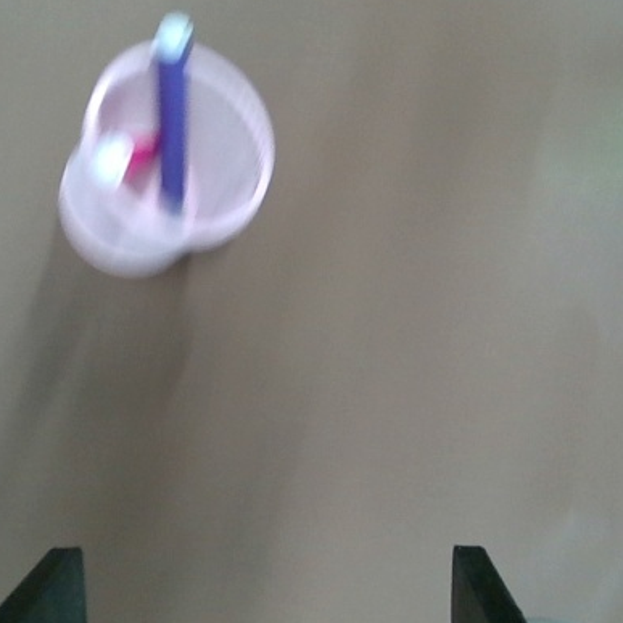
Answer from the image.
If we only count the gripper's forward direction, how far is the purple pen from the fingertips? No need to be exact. Approximately 0.10 m.
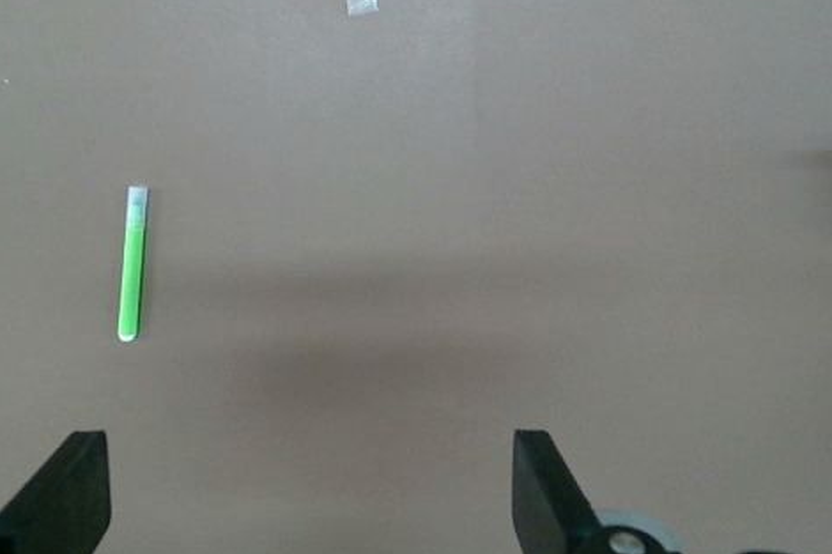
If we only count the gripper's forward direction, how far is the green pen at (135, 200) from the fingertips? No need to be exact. Approximately 0.41 m.
